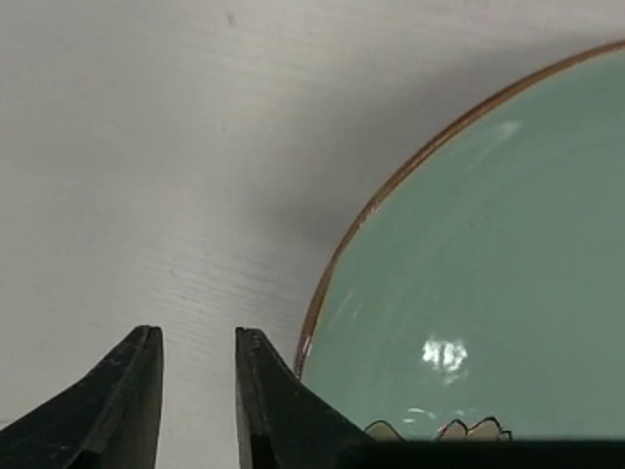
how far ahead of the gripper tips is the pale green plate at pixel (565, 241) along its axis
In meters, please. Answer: 0.057 meters.
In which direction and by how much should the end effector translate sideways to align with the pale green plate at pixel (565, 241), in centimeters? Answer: 11.3 centimeters right.
